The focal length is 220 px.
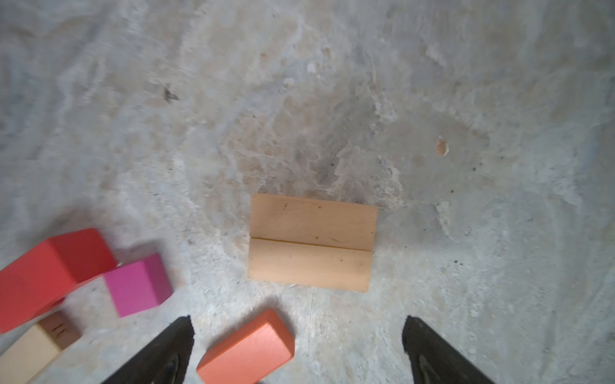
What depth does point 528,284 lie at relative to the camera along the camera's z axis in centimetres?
14.2

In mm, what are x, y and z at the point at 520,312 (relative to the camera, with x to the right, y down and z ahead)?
(150, 66, 144)

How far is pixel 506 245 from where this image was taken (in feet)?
0.459

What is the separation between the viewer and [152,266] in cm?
14.1

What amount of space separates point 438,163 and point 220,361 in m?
0.184

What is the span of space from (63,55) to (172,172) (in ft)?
0.317

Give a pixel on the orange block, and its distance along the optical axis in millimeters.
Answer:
(246, 349), 139 millimeters

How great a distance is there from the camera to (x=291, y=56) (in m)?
0.133

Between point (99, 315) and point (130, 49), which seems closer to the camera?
point (130, 49)

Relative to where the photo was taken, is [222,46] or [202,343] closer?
[222,46]

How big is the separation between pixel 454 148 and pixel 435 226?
47mm

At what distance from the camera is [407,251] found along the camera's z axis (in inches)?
5.63

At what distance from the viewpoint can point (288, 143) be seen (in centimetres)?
13.9

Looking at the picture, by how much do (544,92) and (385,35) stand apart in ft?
0.329

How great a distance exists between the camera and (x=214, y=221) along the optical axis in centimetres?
14.6

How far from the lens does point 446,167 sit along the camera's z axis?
0.448 feet

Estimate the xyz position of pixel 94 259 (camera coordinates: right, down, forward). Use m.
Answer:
(-0.130, 0.031, 0.138)
